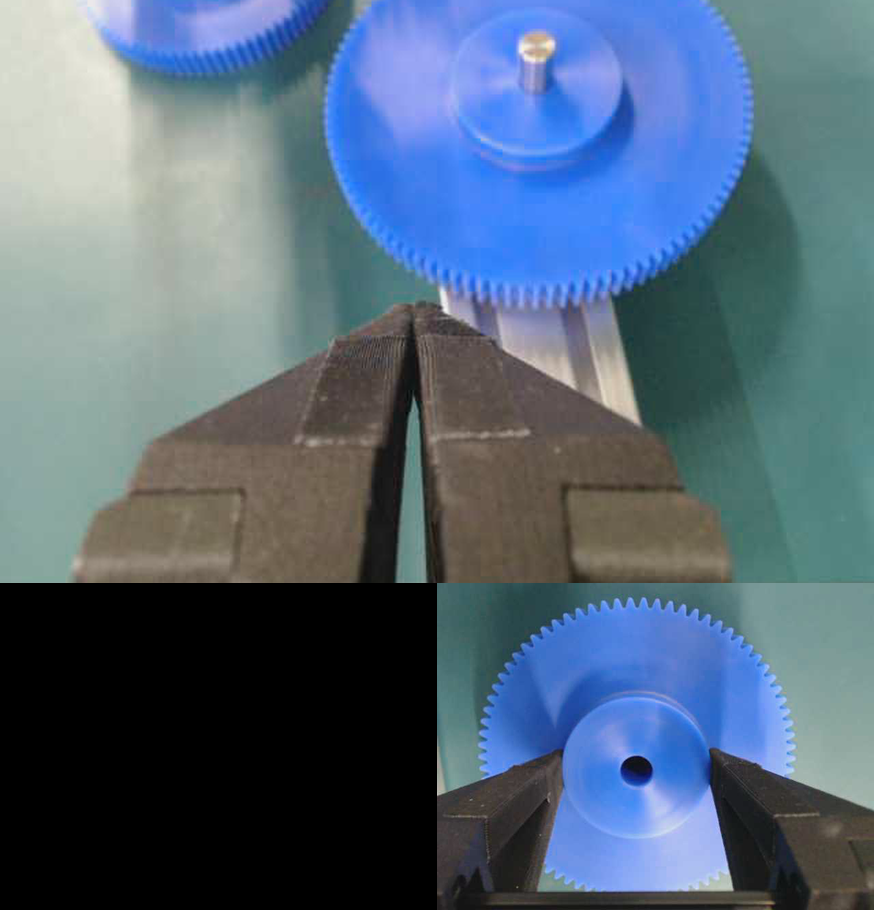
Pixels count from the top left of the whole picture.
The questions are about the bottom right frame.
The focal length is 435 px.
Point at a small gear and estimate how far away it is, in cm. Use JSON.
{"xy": [642, 679], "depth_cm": 16.2}
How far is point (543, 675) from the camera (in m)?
0.16
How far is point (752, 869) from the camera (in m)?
0.13
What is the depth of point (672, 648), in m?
0.16
